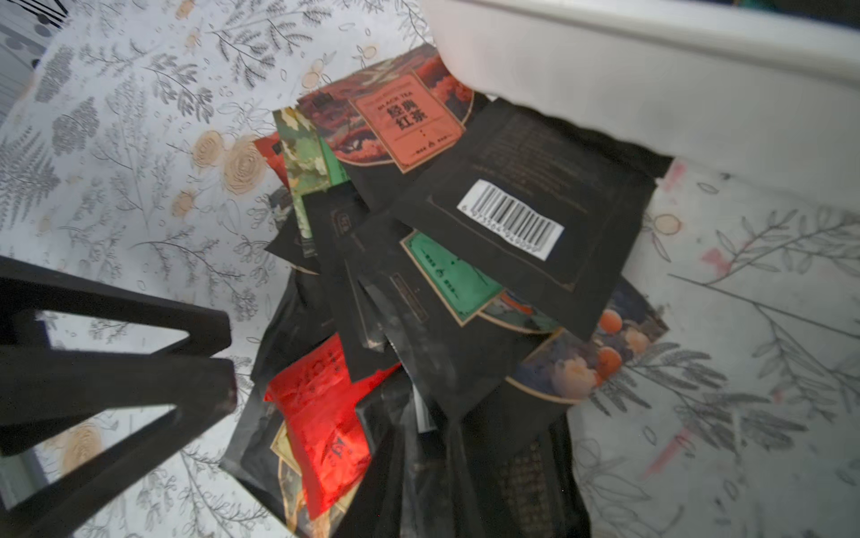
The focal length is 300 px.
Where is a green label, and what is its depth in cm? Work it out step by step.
Position in the image: (464, 286)
Opposite edges: (416, 232), (482, 306)
Size in pixels = √((482 − 416)² + (306 − 232)²) = 99 px
Physical size ≈ 3.6 cm
Distance from the camera = focal length × physical size ÷ size in pixels = 300 × 3.6 ÷ 99 = 10.9 cm
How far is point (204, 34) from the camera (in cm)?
23.8
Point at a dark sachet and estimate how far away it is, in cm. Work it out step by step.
Position in the image: (533, 198)
Opposite edges: (438, 158), (629, 250)
Size in pixels = √((629 − 438)² + (250 − 158)²) = 212 px
Physical size ≈ 8.0 cm
Distance from the camera = focal length × physical size ÷ size in pixels = 300 × 8.0 ÷ 212 = 11.3 cm
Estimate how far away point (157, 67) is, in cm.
25.0
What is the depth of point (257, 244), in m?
0.181
